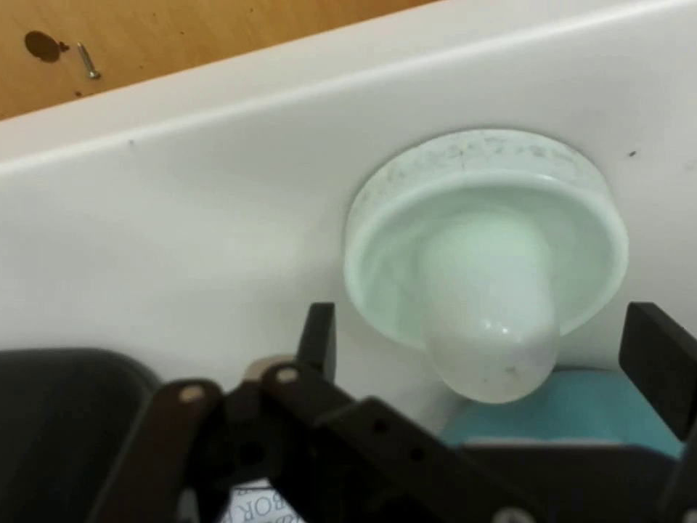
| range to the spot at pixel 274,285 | 237 millimeters |
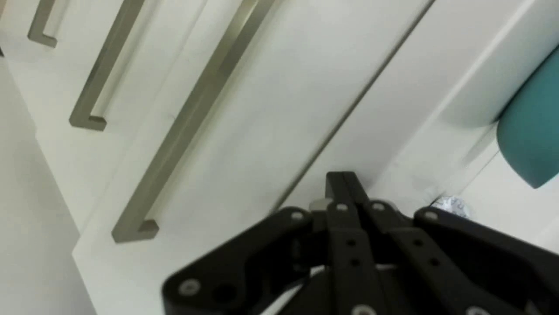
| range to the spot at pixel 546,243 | 634 millimeters |
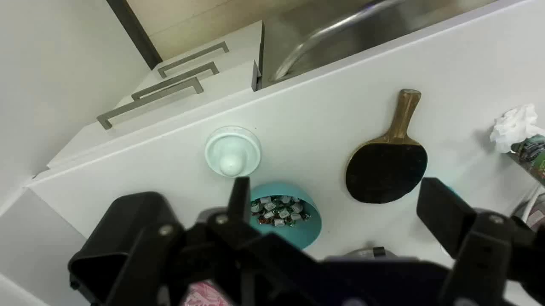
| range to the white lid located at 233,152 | 534 millimeters |
